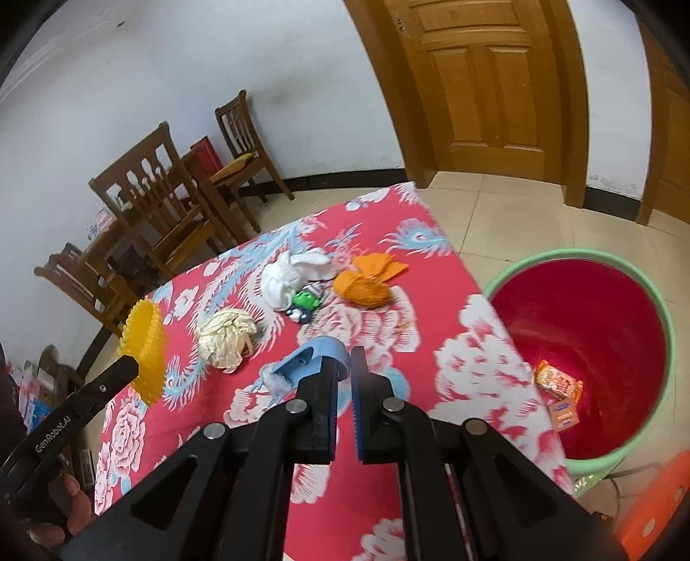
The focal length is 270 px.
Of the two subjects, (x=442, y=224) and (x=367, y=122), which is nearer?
(x=442, y=224)

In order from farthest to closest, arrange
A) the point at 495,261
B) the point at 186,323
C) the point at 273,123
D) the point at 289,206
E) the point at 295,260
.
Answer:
the point at 289,206, the point at 273,123, the point at 495,261, the point at 186,323, the point at 295,260

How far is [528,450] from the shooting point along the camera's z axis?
0.115 m

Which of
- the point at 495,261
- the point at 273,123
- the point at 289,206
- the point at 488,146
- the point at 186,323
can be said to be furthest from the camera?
the point at 289,206

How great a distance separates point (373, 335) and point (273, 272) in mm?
125

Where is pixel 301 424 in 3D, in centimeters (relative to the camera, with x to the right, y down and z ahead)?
(-1.3, 4.2, 7.2)

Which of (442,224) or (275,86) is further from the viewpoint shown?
(275,86)

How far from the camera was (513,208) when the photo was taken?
1.026 metres

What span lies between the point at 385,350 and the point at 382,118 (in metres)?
1.349

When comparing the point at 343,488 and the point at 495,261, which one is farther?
the point at 495,261

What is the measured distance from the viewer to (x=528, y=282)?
0.258m

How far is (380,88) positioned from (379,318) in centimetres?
127.4

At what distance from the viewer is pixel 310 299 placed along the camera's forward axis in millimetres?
263

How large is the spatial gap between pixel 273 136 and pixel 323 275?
1.757 meters

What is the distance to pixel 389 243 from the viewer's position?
0.301m

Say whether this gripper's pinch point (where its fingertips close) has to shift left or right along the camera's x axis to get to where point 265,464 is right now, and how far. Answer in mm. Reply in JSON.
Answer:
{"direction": "left", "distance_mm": 20}

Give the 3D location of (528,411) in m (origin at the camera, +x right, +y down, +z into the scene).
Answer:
(0.126, 0.085, 0.133)

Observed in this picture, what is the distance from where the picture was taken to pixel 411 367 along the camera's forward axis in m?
0.192

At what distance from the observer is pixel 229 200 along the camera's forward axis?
1.529m

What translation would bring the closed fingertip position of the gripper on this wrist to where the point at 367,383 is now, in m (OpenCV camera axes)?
(0.008, -0.002, -0.039)

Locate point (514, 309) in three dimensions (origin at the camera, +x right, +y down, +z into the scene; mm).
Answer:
(214, 29, 280)

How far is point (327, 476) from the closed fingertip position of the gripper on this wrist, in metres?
0.103

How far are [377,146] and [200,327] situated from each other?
1.413 m

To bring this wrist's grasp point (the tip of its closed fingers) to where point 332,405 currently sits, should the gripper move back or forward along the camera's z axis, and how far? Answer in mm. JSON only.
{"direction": "back", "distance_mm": 49}

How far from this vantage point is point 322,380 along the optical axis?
0.093m

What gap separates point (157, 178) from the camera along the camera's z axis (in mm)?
848

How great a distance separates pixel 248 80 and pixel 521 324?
6.329 feet
